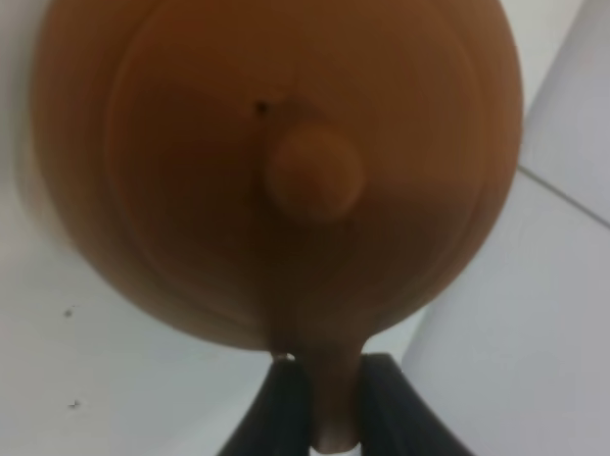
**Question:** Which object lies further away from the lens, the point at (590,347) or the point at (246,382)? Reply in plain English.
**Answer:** It's the point at (590,347).

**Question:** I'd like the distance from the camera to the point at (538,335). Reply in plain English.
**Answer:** Its depth is about 53.6 cm.

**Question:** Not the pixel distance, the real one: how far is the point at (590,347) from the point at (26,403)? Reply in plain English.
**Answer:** 42.1 cm or so.

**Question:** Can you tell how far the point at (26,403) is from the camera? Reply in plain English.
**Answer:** Its depth is about 25.6 cm.

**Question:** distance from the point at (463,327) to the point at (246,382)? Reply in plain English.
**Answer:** It's about 28.3 cm.

